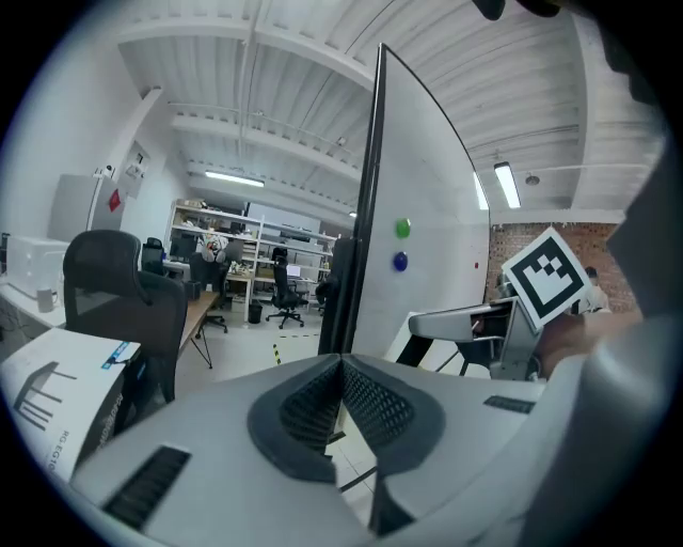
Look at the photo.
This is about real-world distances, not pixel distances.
Operator: Please compute the straight-line distance between the spot at (342,218) and the spot at (443,230).
Robot: 15.3ft.
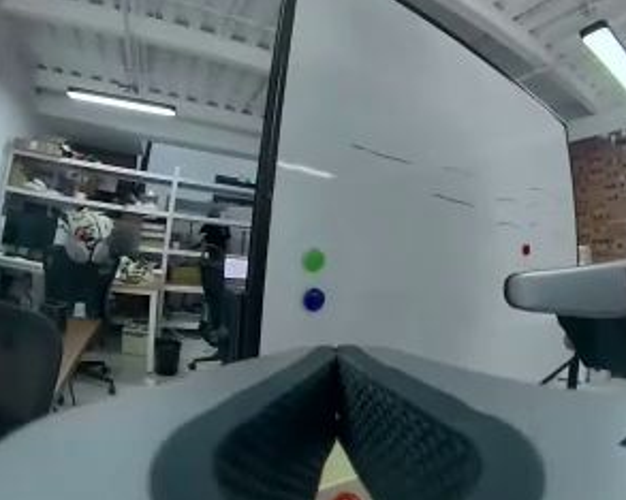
Operator: Please compute the straight-line distance between the spot at (163,75) and the spot at (400,317).
Robot: 13.2ft.
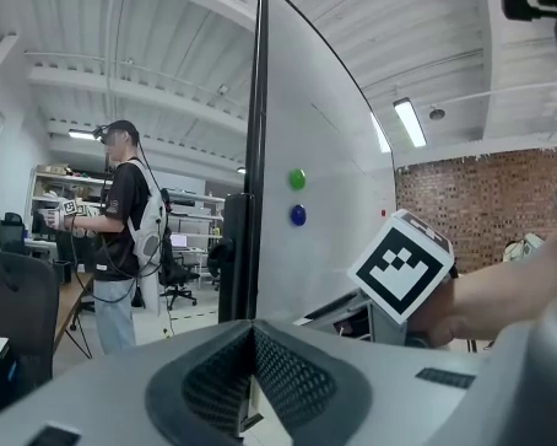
Operator: Please compute the straight-line distance between the spot at (344,143) and the spot at (270,315).
Robot: 1.4ft.
